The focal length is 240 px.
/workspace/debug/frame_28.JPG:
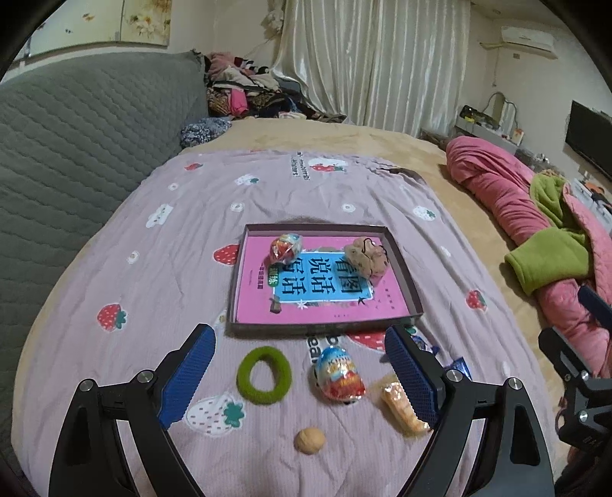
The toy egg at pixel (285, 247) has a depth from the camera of 41.0 centimeters.
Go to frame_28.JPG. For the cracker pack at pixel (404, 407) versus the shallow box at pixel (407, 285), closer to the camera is the cracker pack.
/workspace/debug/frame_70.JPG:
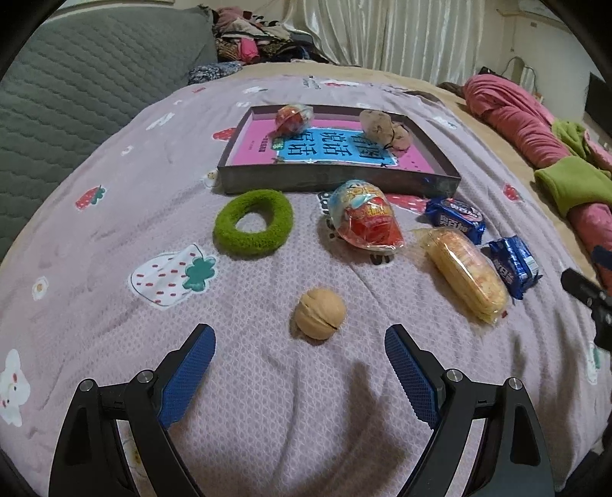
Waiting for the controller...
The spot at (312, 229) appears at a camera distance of 21.7 centimeters.
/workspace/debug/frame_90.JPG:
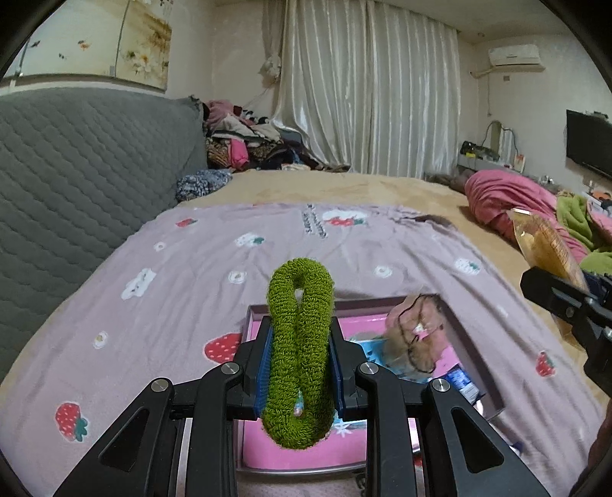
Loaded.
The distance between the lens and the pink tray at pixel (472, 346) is 25.2 centimeters.
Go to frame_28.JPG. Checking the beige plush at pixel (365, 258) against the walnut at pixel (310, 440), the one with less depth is the walnut.
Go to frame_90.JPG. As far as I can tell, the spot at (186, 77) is 131.6 centimeters from the camera.
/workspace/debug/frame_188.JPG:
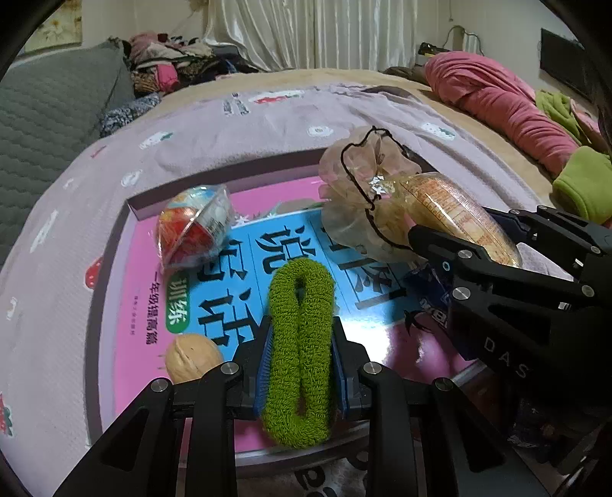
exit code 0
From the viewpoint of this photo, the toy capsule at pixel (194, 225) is 13.7 centimeters away.
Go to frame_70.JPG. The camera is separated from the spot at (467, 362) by 12.8 centimeters.
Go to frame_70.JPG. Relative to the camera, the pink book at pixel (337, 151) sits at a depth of 31.2 centimeters.
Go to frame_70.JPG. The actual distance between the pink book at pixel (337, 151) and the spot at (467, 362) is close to 30.3 centimeters.
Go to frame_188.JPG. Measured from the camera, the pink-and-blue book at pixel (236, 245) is 18.0 centimeters away.
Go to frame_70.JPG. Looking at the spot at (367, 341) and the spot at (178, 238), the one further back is the spot at (178, 238).
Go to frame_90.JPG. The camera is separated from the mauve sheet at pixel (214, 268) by 44.5 centimeters.
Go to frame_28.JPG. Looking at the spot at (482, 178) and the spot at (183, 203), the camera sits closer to the spot at (183, 203).
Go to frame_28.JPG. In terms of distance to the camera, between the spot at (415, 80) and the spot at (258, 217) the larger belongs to the spot at (415, 80).
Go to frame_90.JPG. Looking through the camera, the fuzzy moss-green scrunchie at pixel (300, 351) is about 9.8 centimeters away.
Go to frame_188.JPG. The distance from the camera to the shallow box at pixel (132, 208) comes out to 19.2 centimeters.
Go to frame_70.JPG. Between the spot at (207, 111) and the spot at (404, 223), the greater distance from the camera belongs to the spot at (207, 111).
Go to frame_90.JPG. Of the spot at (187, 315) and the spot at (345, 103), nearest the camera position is the spot at (187, 315).
